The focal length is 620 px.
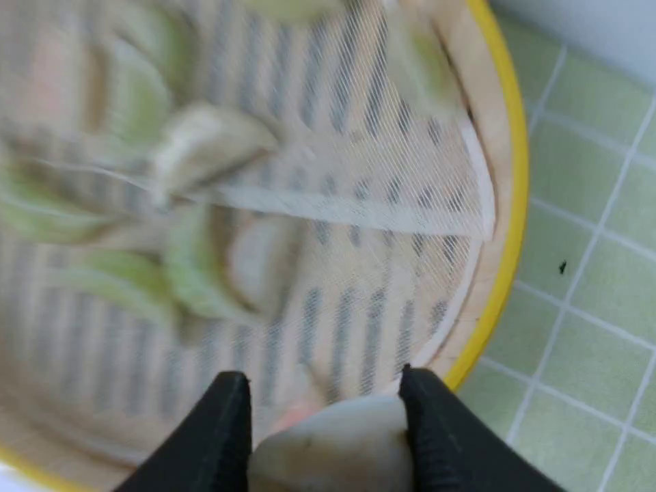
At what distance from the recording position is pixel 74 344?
0.258 meters

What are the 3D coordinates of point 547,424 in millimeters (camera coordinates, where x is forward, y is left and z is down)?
(293, -102, 83)

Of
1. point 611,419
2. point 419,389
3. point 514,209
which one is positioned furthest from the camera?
point 611,419

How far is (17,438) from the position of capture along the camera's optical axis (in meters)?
0.237

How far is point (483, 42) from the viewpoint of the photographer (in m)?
0.236

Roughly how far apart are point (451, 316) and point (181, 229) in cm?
11.7

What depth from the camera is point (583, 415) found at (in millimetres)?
294

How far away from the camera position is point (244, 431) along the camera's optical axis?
103 millimetres

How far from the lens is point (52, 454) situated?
0.792ft

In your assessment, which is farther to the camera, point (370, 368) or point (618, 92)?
point (618, 92)

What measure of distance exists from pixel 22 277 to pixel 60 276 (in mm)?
17

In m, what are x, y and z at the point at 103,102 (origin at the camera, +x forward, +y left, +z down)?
(0.247, 0.090, -0.058)

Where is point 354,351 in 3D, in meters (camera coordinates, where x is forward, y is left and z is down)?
(0.260, -0.011, 0.044)

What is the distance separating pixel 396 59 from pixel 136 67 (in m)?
0.108

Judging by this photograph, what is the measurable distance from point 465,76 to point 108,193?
6.02 inches

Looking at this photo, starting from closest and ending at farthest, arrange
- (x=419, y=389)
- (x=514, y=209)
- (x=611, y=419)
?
(x=419, y=389) → (x=514, y=209) → (x=611, y=419)

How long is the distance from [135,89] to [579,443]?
0.827ft

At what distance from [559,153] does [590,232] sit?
0.132 ft

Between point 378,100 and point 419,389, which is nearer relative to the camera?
point 419,389

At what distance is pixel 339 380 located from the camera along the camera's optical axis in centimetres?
25.9

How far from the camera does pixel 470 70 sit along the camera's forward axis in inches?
9.86

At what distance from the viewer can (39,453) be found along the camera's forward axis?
238 mm

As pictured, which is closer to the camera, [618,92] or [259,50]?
[259,50]
